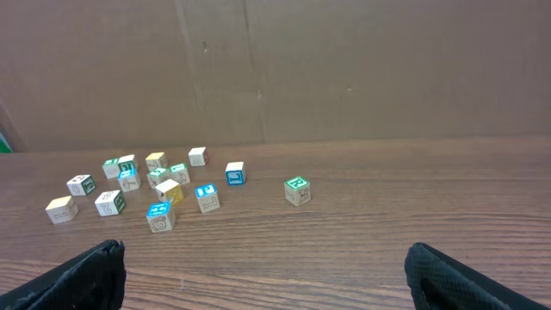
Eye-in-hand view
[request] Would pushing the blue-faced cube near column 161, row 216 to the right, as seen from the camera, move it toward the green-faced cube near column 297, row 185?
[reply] Yes.
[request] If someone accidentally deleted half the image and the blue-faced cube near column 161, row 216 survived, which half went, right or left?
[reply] Right.
